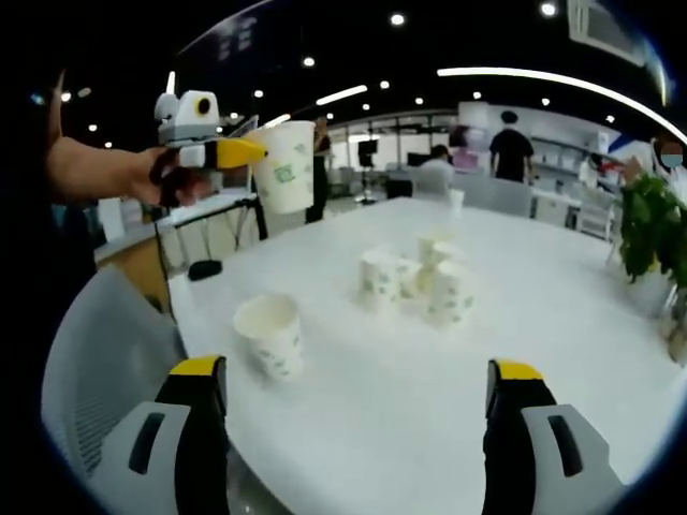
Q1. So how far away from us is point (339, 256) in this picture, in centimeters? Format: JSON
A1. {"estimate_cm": 54.7}

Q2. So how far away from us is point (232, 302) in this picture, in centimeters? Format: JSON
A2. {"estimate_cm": 38.0}

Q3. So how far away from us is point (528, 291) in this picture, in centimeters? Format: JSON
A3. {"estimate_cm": 34.6}

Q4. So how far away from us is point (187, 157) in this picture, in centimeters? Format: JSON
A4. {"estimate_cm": 16.4}

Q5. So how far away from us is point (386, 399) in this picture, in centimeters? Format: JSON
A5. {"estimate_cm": 20.1}

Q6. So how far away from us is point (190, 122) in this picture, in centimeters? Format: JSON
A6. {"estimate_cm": 18.5}

